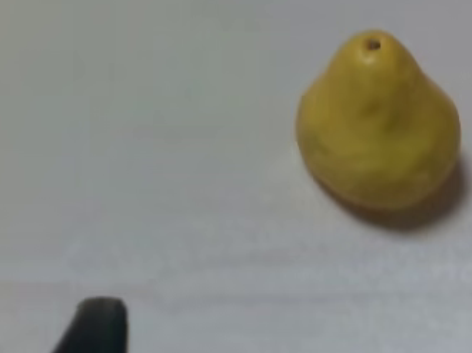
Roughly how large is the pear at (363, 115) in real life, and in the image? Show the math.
Physical size ≈ 6.8 cm
Edges: (322, 74), (436, 188)
Size in the image = √((436 - 322)² + (188 - 74)²) = 161 px
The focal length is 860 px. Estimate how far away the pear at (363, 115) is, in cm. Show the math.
Distance from the camera = focal length · physical size / size in the image = 860 · 6.8 / 161 = 36.3 cm
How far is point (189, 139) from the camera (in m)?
0.412
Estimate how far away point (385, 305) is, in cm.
36.6
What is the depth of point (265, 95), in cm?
42.6
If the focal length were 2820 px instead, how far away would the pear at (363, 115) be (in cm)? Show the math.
Distance from the camera = focal length · physical size / size in the image = 2820 · 6.8 / 161 = 119.1 cm
